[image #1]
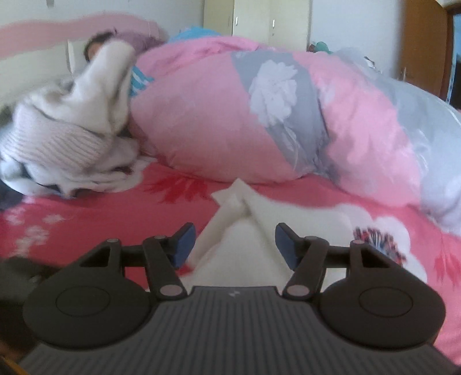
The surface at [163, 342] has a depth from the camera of 3.6 cm.
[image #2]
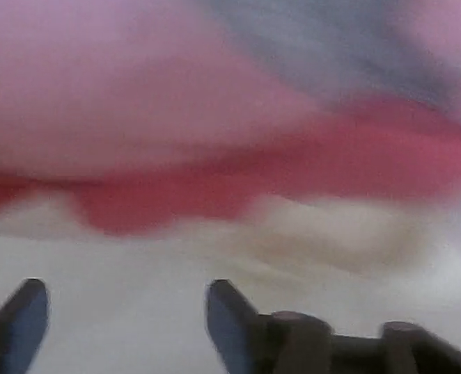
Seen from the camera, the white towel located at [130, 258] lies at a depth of 24.7 cm.
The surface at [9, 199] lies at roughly 29.6 cm from the camera.
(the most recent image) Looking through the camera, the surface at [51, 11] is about 22.3 cm away.
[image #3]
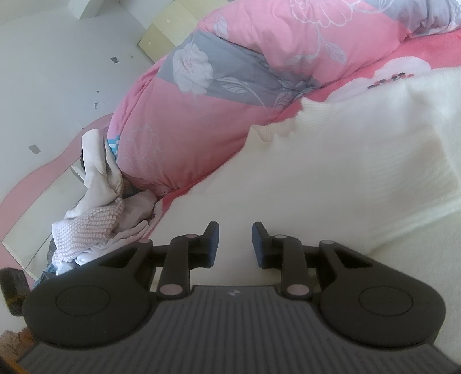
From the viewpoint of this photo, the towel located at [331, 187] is 13.6 cm away.
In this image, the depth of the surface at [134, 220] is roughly 49.3 cm.
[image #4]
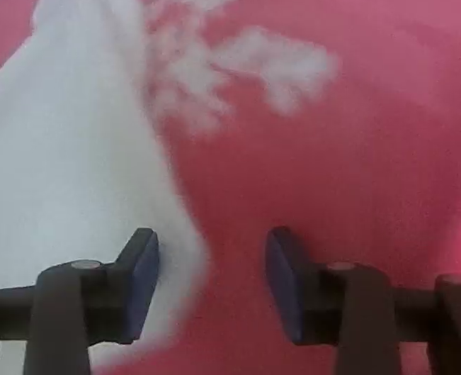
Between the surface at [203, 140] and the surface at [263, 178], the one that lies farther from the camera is the surface at [203, 140].
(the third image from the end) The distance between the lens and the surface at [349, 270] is 23.4 cm.
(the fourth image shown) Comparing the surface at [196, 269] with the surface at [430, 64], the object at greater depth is the surface at [196, 269].
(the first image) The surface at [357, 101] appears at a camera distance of 33.6 cm.
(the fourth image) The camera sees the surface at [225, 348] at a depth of 15.2 cm.
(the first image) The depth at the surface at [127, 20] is 102.7 cm.
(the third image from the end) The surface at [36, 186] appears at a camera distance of 30.0 cm.
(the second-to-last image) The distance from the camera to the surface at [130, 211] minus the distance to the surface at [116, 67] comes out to -115.6 cm.
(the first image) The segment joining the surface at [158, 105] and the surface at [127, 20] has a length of 124.6 cm.
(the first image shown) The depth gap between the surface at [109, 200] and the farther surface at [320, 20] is 131.7 cm.
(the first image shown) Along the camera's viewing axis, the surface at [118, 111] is 42.3 cm out.
